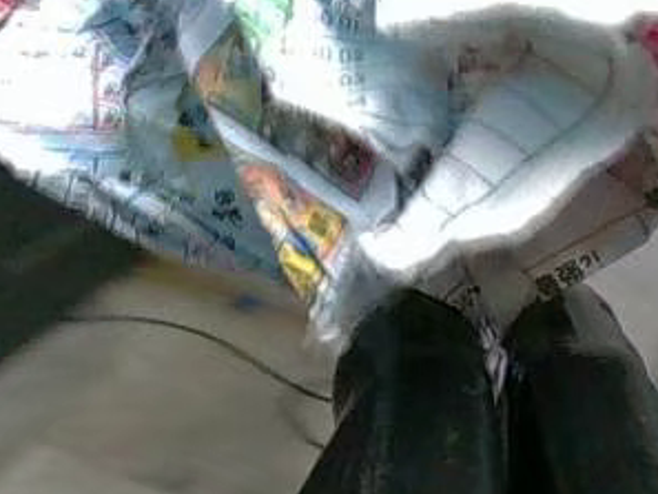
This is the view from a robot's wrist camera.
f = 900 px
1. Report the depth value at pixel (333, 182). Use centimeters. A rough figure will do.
9 cm
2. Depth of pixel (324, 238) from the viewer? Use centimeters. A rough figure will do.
9 cm
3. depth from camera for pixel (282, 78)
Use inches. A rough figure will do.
3 in
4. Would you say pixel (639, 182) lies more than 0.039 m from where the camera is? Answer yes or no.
Yes
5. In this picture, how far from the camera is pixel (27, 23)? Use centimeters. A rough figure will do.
12 cm
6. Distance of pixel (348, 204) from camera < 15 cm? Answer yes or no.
Yes
